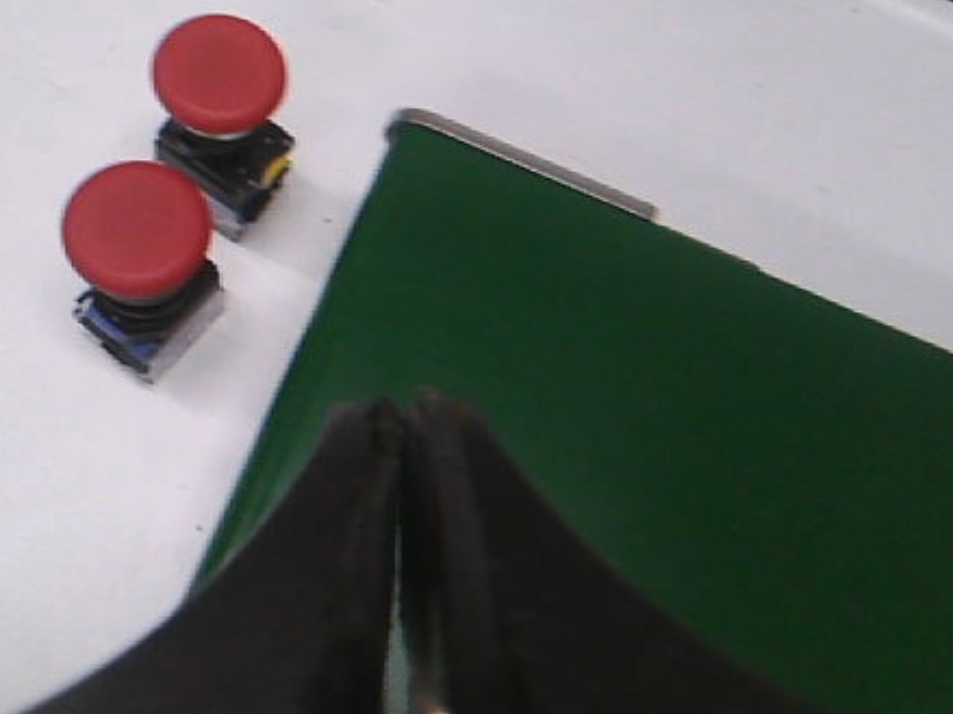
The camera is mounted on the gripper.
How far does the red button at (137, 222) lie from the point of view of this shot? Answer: approximately 10.9 inches
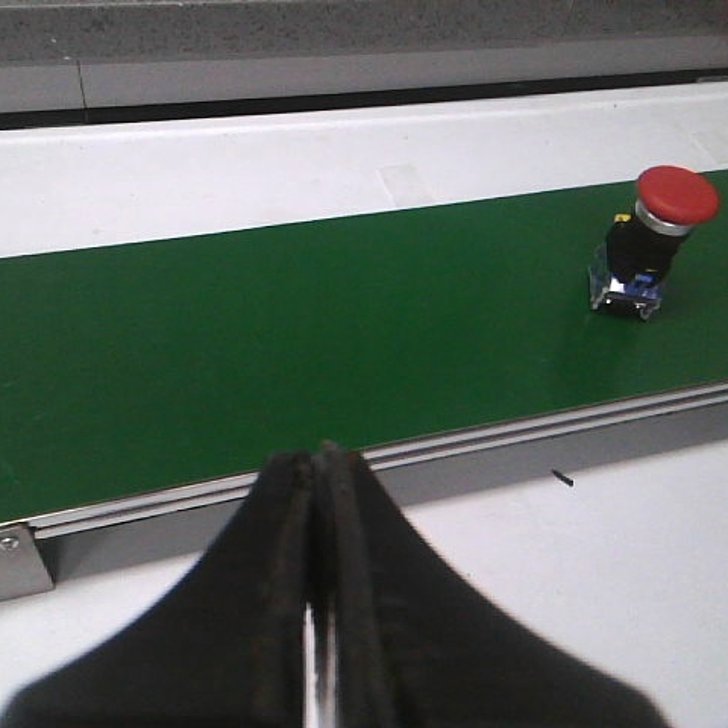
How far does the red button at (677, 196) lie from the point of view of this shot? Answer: approximately 13.6 inches
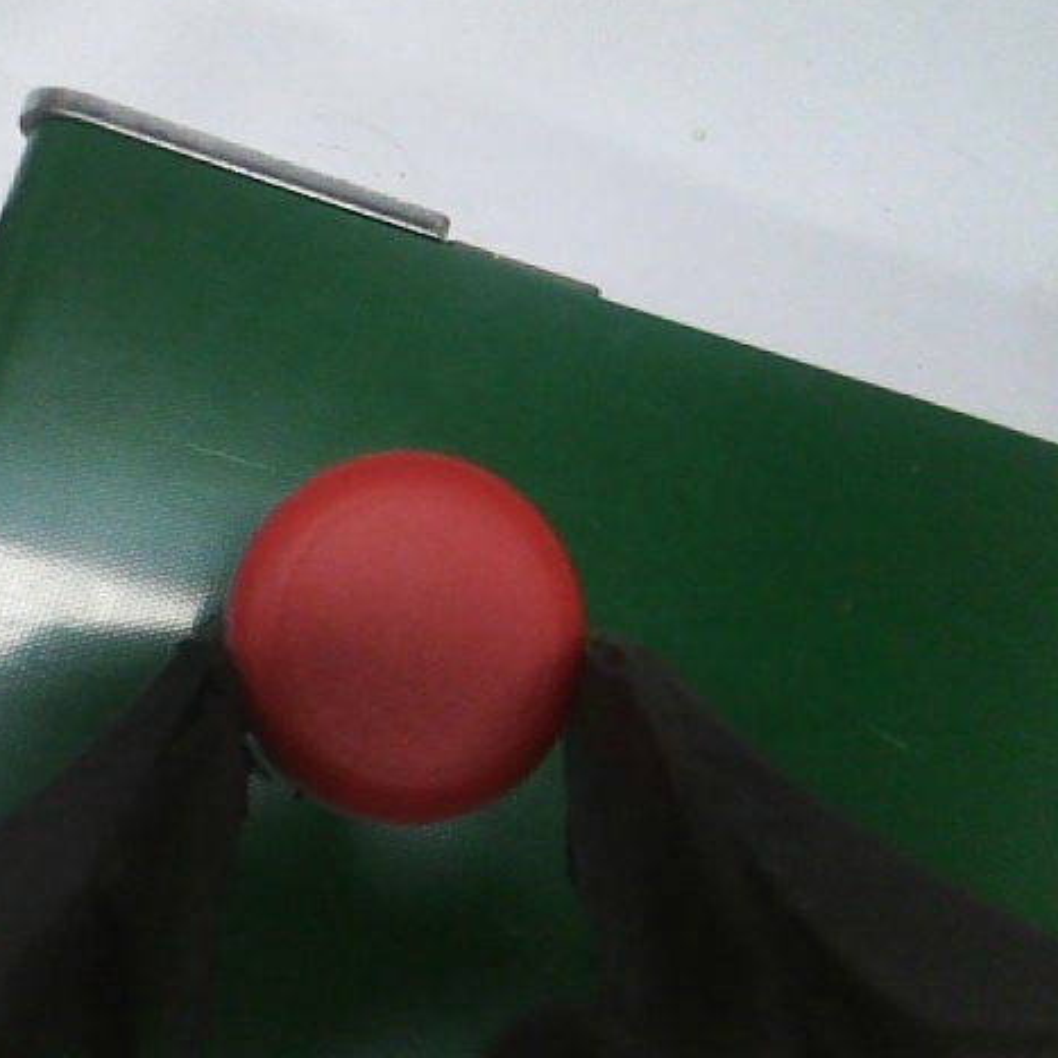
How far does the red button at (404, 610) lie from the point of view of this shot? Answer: approximately 4.9 inches
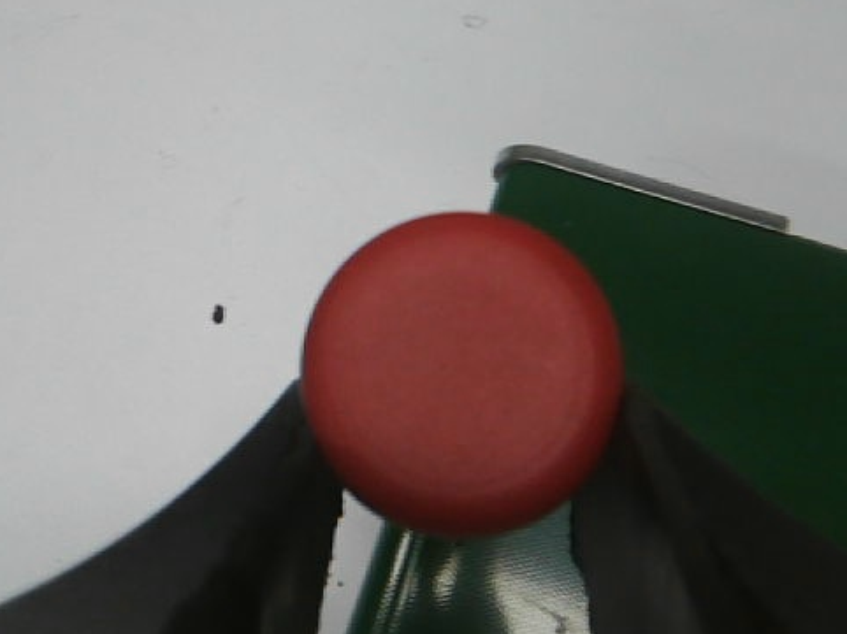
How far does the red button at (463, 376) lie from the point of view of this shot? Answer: approximately 4.0 inches
